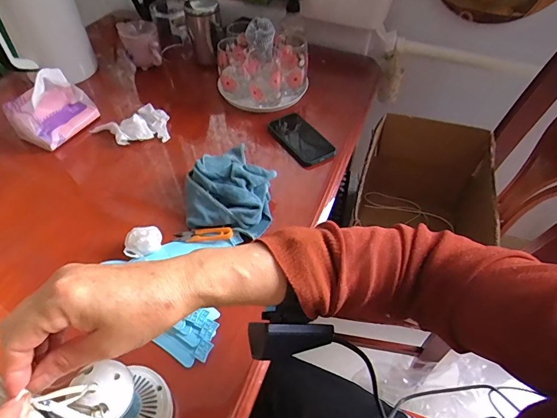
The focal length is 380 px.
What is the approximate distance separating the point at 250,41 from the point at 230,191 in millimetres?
327

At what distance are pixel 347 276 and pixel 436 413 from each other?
84.2 cm

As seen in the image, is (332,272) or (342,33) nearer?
(332,272)

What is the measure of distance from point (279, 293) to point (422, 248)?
128 millimetres

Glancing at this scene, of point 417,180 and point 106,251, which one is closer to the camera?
point 106,251

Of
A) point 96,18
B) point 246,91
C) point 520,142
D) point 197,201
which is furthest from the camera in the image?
point 96,18

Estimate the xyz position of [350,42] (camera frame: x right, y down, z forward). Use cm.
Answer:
(17.6, -40.5, 92.7)

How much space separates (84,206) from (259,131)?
0.381 m

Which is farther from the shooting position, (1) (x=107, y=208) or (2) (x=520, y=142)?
(2) (x=520, y=142)

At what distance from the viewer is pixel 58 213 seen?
0.615 m

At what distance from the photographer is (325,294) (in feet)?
0.981

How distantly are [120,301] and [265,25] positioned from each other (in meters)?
0.620

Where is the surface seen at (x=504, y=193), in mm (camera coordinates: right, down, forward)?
(461, -32, 778)

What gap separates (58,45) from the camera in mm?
784

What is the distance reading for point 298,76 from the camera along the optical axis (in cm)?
77.8

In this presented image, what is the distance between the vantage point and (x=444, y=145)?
0.828 m

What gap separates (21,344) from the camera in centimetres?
23.4

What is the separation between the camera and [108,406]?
0.999 ft

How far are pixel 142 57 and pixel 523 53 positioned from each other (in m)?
0.979

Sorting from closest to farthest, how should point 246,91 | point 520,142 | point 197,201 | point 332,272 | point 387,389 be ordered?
point 332,272 → point 197,201 → point 246,91 → point 520,142 → point 387,389

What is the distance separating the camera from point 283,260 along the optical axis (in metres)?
0.293

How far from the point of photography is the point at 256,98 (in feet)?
2.438

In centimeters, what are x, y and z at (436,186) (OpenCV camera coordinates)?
(37.4, -5.4, 90.4)
